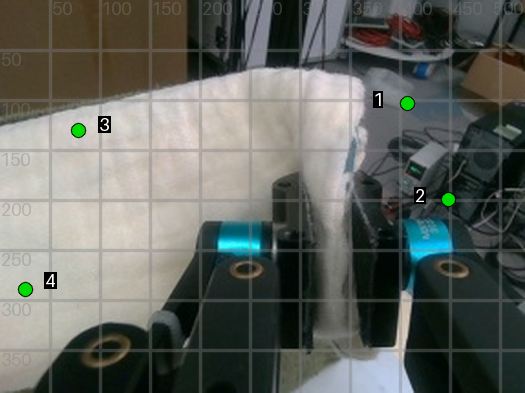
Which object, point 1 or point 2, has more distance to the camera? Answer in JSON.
{"result": "point 1"}
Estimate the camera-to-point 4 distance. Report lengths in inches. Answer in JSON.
{"result_in": 6.1}
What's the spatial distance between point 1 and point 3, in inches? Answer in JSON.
{"result_in": 90.8}
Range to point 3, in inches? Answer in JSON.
{"result_in": 7.1}
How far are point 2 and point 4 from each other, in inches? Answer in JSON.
{"result_in": 61.3}
